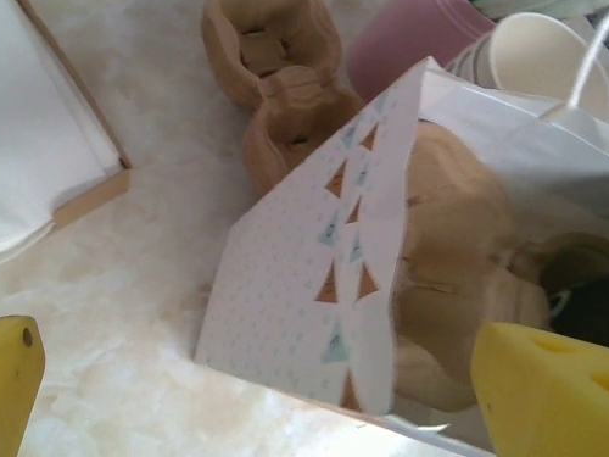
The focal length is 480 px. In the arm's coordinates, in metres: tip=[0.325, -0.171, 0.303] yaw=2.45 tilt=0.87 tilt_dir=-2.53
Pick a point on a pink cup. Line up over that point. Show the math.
Pink cup: pixel (422, 26)
Where the gripper would land: (137, 350)
Gap right in the image ≈ 0.190 m
Gap up in the image ≈ 0.244 m
Image right, in the arm's axes = (cos(yaw), sin(yaw)) = (cos(2.45), sin(2.45)) = (-0.770, 0.638)
Image up, in the arm's axes = (-sin(yaw), cos(yaw)) = (-0.638, -0.770)
Move = gap right · image right + gap up · image up = 0.190 · (-0.770, 0.638) + 0.244 · (-0.638, -0.770) = (-0.302, -0.067) m
Goal = tip + move = (0.325, -0.171) + (-0.302, -0.067) = (0.023, -0.238) m
Distance to move = √((-0.302)² + (-0.067)²) = 0.309 m
Lined up before the move (within 0.02 m)? 0.309 ≥ 0.02, so no
